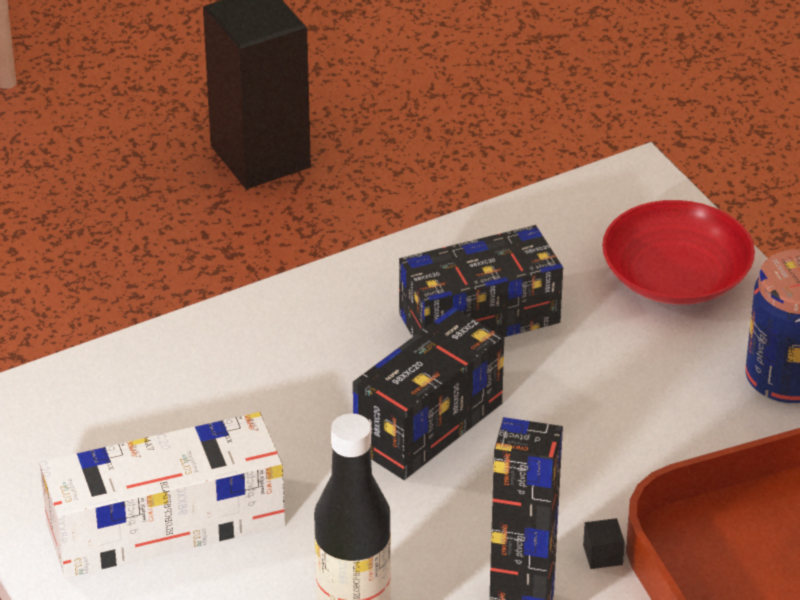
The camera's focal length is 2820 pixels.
depth at pixel (228,406): 2.50 m
the box at pixel (430,391) depth from viewpoint: 2.40 m
the bottle at pixel (352,521) depth value: 2.18 m
pixel (541,383) depth estimate: 2.52 m
Distance (the bottle at pixel (352,521), the box at pixel (430,391)): 0.24 m
distance from pixel (99,494) to pixel (228,406): 0.22 m
farthest of pixel (494,53) and pixel (633,277): pixel (494,53)
pixel (724,486) depth from viewpoint: 2.42 m
